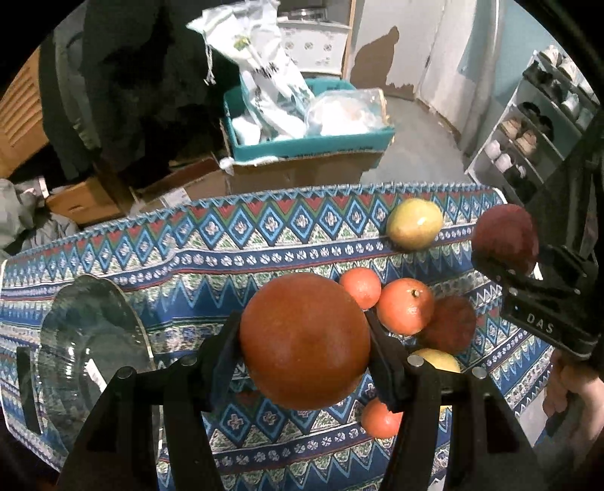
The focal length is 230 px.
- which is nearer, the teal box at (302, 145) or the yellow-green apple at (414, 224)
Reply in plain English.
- Looks like the yellow-green apple.
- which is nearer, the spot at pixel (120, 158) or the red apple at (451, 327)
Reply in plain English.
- Looks like the red apple at (451, 327).
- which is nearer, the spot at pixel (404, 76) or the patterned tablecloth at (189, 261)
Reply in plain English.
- Looks like the patterned tablecloth at (189, 261).
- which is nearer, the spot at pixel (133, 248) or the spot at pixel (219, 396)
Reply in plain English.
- Looks like the spot at pixel (219, 396).
